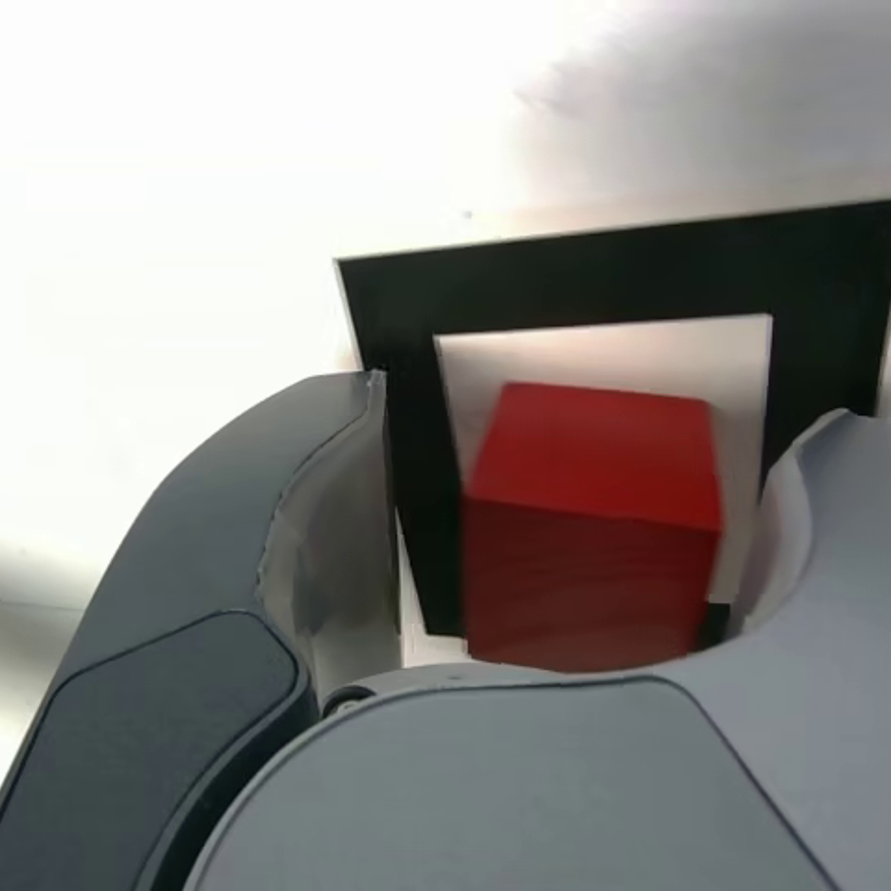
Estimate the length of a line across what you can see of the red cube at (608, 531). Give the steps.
Physical size ≈ 4.0 cm
Edge pixels: (463, 520), (719, 541)
Size in pixels = √((719 − 463)² + (541 − 520)²) = 257 px
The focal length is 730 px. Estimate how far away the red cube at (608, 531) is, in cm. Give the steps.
Distance from the camera = focal length × physical size ÷ size in pixels = 730 × 4.0 ÷ 257 = 11.4 cm
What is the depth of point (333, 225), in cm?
14.3
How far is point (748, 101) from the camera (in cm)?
11.1
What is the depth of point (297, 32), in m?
0.125
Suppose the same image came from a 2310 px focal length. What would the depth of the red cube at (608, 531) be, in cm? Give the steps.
Distance from the camera = focal length × physical size ÷ size in pixels = 2310 × 4.0 ÷ 257 = 36.0 cm
